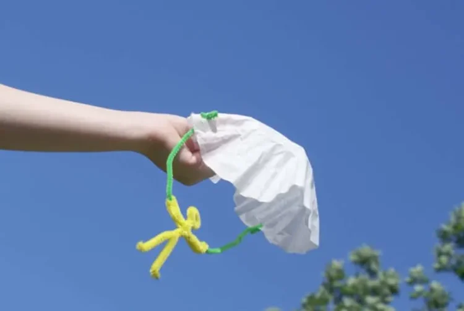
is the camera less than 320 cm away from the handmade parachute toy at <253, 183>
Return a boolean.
True
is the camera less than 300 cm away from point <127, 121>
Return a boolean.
True
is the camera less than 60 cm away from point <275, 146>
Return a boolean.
False
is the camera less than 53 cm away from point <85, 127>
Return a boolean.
False
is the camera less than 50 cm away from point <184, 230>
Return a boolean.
False
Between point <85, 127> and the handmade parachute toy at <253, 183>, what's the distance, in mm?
Best guess: 254 mm.
